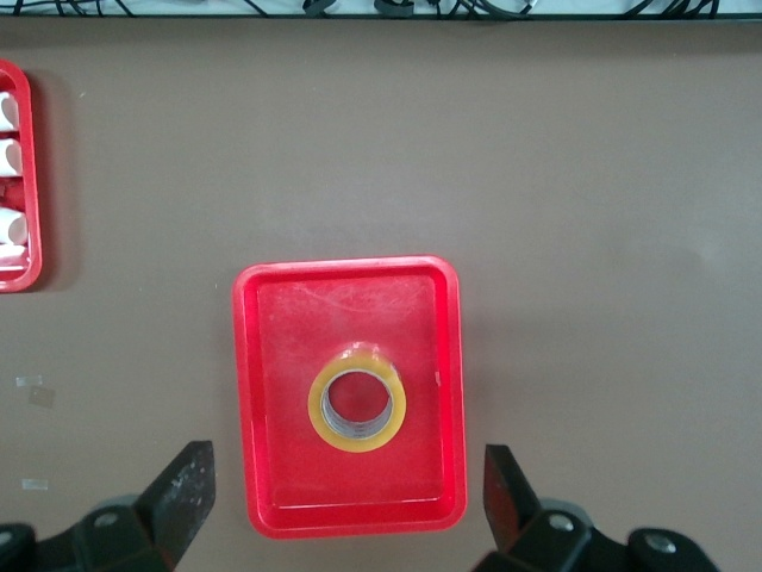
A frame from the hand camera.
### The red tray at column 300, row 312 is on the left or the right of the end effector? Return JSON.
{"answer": "left"}

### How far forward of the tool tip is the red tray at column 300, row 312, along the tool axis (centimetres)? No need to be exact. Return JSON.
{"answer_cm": 41}

